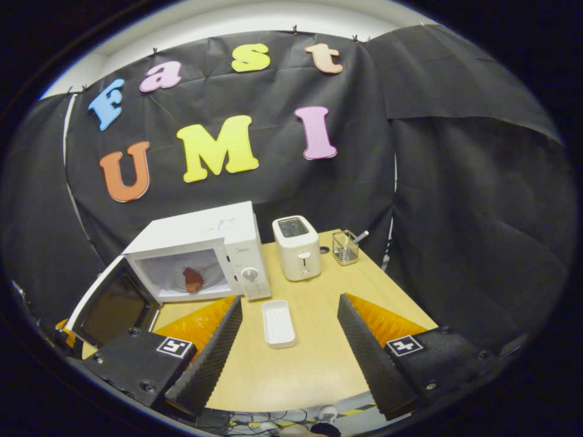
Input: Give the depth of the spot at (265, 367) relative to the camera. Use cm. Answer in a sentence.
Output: The distance from the camera to the spot at (265, 367) is 31.5 centimetres.
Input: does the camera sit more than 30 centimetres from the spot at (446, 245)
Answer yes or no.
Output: yes
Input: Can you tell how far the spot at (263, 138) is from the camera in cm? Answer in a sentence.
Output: The depth of the spot at (263, 138) is 83.3 centimetres.
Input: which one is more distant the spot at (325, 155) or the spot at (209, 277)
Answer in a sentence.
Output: Between the spot at (325, 155) and the spot at (209, 277), the object deeper in the scene is the spot at (325, 155).
